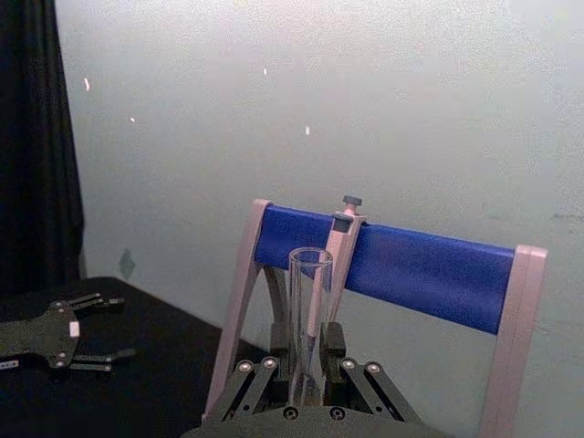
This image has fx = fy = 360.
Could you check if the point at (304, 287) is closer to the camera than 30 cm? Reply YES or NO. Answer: YES
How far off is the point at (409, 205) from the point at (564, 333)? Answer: around 20.3 cm
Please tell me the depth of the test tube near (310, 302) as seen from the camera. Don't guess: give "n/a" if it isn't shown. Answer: around 13.6 cm
